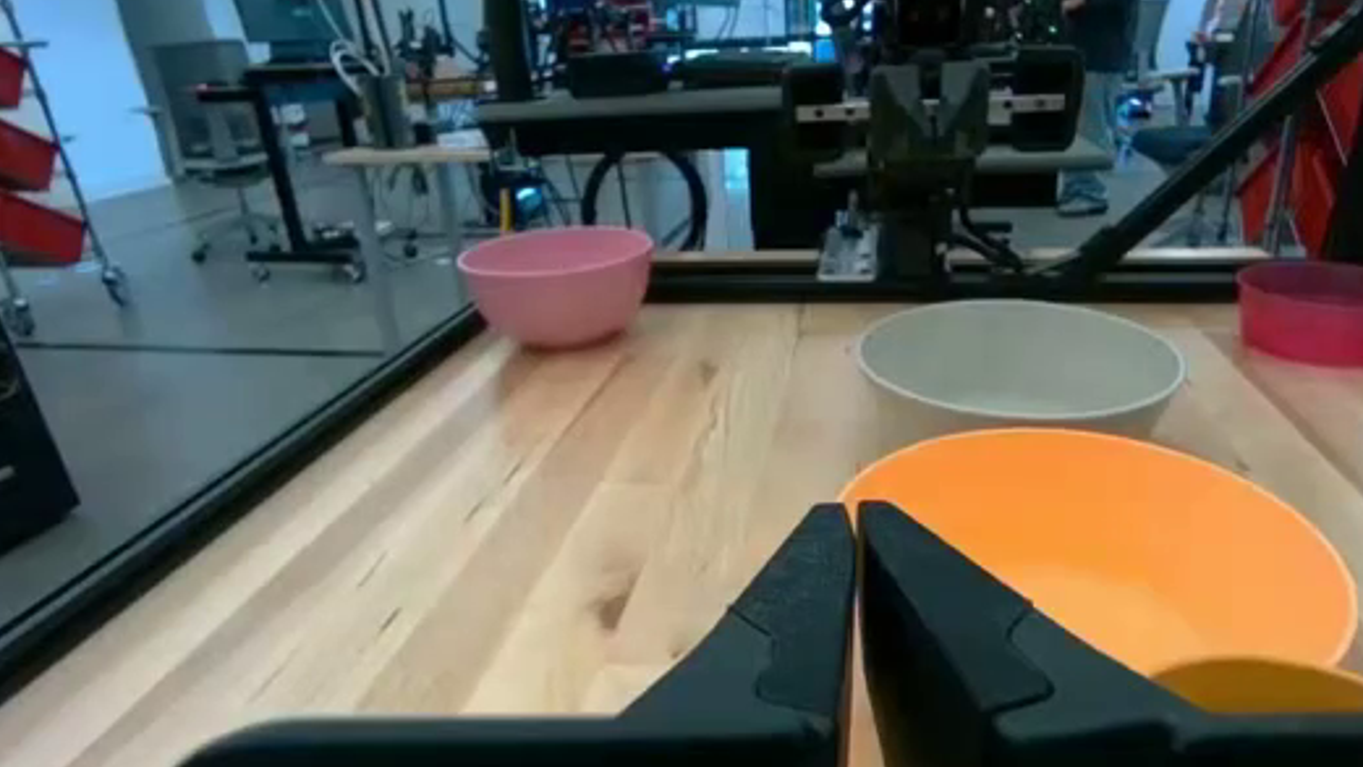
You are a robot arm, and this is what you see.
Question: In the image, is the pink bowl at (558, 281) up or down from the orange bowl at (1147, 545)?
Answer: up

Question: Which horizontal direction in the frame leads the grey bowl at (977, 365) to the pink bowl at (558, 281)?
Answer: left

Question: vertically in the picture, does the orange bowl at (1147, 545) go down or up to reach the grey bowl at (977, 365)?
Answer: up

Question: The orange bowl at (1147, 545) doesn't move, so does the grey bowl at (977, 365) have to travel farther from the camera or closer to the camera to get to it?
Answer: closer

